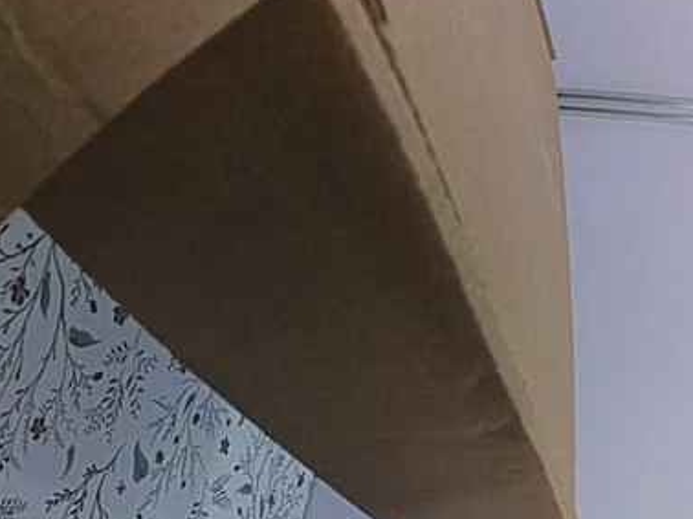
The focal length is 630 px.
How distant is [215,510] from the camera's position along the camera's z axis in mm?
556

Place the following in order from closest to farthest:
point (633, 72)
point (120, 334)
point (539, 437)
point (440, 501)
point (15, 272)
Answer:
point (539, 437)
point (440, 501)
point (15, 272)
point (120, 334)
point (633, 72)

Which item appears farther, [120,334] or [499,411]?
[120,334]

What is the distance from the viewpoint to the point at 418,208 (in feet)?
0.25

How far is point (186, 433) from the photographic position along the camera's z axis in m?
0.51

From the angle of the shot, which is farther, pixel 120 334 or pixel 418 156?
pixel 120 334

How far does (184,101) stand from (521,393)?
0.08 metres

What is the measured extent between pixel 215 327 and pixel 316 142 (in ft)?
0.15

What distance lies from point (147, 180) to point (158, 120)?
1.1 centimetres

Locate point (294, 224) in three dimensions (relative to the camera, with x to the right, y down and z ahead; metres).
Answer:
(-0.007, -0.005, 0.081)

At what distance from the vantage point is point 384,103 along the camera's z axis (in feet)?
0.21

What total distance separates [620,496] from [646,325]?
0.23m

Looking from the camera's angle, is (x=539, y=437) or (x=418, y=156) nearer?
(x=418, y=156)

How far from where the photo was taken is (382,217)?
0.08 metres

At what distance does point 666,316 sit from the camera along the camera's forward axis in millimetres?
737

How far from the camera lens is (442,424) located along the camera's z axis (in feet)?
0.39

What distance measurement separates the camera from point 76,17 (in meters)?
0.04

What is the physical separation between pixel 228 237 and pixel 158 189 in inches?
0.47

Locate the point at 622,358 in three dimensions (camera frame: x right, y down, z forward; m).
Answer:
(0.347, 0.123, 0.729)

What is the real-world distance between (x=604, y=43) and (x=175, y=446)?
0.78m

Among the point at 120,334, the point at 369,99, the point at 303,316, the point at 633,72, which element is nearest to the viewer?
the point at 369,99

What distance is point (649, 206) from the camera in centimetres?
82.3

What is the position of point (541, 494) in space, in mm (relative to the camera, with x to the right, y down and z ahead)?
(48, 58, 143)
